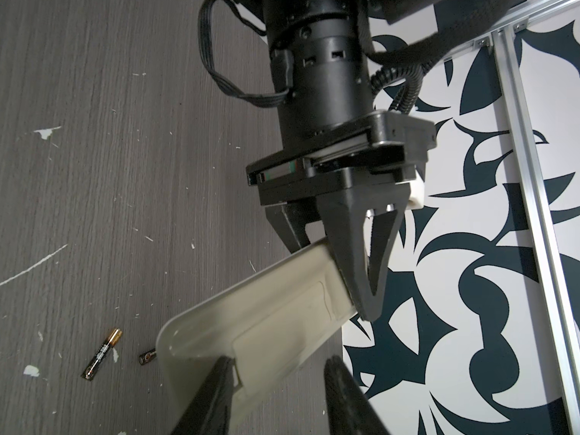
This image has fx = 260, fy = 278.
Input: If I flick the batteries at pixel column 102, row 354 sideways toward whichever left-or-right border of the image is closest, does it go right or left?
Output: Left
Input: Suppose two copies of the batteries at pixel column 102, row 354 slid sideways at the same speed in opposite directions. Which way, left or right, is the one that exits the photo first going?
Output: Left
